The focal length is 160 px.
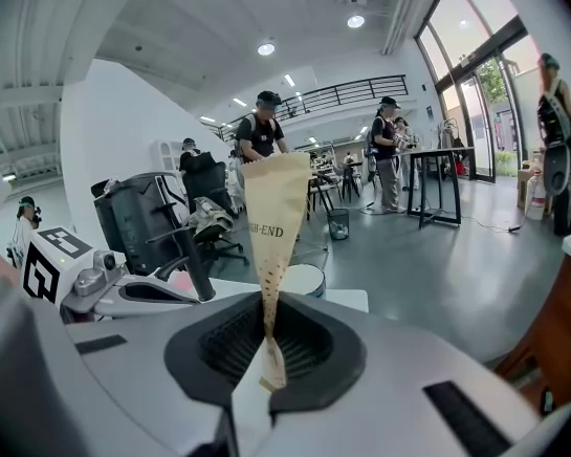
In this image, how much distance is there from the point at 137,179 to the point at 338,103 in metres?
5.960

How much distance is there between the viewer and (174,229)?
134.5 cm

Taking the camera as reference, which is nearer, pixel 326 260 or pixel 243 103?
pixel 326 260

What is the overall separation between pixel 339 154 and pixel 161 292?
6.885 m

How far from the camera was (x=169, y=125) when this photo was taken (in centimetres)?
234.0

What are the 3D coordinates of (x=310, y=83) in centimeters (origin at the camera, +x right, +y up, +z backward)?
(108.9, 567.8, -481.2)

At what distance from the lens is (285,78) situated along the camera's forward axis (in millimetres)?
4614

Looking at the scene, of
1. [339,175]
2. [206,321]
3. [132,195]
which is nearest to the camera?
[206,321]

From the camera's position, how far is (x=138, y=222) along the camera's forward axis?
105.3 cm

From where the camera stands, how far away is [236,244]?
1.660 meters

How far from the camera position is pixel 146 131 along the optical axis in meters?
1.913

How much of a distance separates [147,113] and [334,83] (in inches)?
236.10

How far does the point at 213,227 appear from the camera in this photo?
3.819 ft

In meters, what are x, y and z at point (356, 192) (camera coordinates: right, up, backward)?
(1.513, 0.747, -3.165)

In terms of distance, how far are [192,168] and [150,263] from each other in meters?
1.017

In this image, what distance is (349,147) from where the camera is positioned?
5.739m

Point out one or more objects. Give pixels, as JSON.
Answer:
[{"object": "toothbrush", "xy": [273, 230]}]

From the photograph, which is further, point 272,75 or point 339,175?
point 272,75
